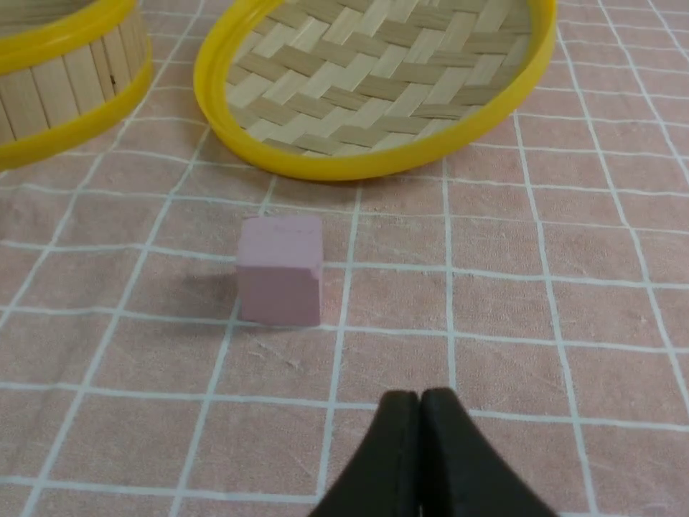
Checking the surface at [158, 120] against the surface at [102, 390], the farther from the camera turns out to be the surface at [158, 120].
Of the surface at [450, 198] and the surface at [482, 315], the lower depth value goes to the surface at [482, 315].
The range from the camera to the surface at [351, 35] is 17.5 inches.
